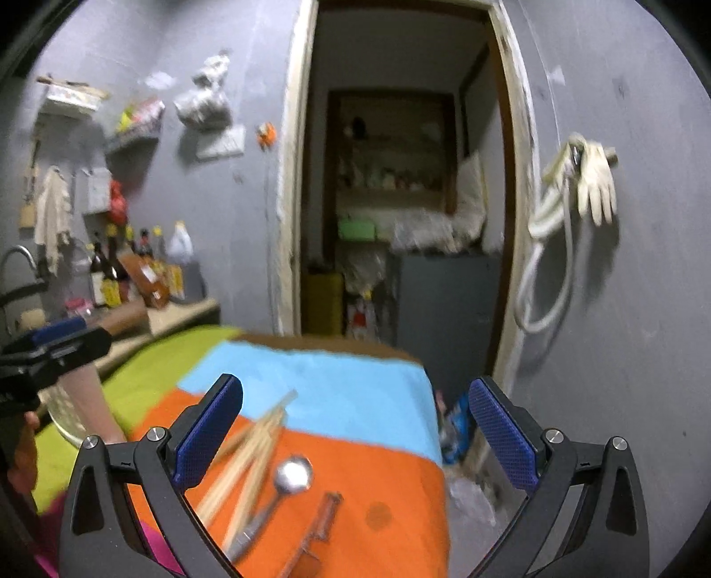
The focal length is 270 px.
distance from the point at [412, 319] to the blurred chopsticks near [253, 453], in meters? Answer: roughly 0.97 metres
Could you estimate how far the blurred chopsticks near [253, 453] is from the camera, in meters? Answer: Estimated at 0.24 metres.
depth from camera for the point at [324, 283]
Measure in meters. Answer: Maybe 1.76 metres.
